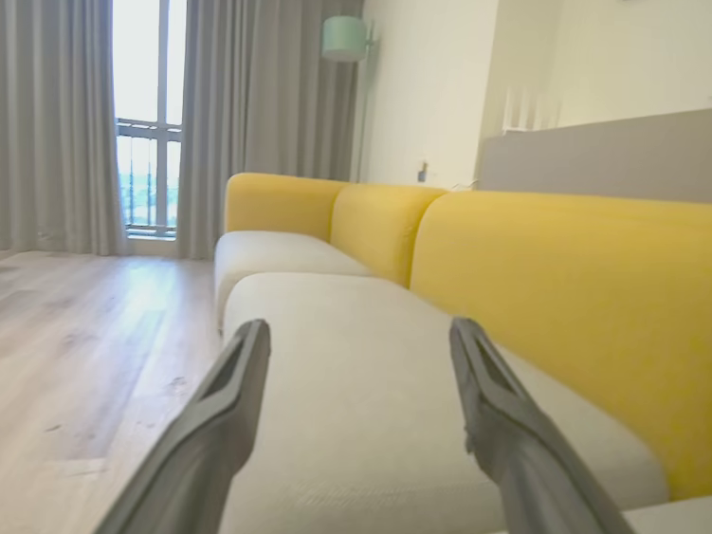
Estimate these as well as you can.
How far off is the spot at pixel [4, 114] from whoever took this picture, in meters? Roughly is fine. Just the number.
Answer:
3.0
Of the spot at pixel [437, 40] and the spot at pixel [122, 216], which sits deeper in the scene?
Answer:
spot at pixel [122, 216]
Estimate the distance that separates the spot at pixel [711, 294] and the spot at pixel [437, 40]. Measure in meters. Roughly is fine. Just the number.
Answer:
2.0
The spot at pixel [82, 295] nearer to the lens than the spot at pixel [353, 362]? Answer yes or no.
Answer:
No
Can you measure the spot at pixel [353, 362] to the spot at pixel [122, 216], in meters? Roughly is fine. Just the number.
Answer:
3.0
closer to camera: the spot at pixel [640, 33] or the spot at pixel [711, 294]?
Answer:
spot at pixel [711, 294]
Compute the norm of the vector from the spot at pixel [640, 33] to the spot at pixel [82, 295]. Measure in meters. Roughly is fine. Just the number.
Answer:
2.5
